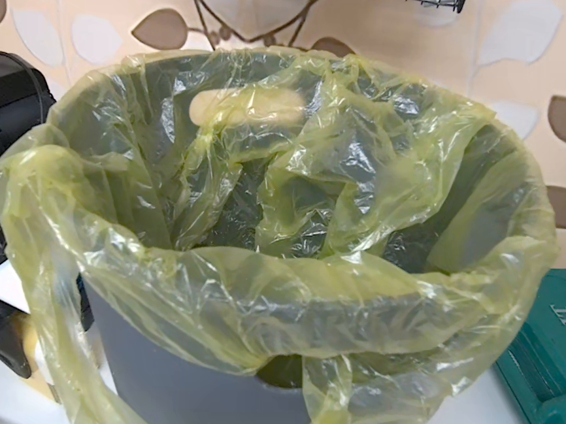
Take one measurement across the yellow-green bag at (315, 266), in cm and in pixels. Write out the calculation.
Real size ≈ 20.6 cm
Endpoints: (19, 278), (554, 258)
Apparent size = √((554 - 19)² + (278 - 258)²) = 535 px
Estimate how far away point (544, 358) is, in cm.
41.8
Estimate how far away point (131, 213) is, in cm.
21.9
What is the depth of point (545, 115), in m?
0.501
